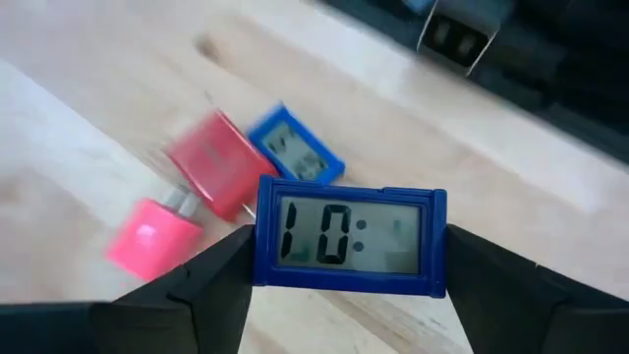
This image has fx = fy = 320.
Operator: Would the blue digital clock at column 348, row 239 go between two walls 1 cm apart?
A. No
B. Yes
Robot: A
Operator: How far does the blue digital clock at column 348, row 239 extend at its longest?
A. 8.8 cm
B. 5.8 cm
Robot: B
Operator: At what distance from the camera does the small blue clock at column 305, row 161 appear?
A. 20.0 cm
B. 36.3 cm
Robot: A
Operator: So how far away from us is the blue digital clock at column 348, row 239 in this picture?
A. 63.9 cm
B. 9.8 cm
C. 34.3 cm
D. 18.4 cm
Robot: B
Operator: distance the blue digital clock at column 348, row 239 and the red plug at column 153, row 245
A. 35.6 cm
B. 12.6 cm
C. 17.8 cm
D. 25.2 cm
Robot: B
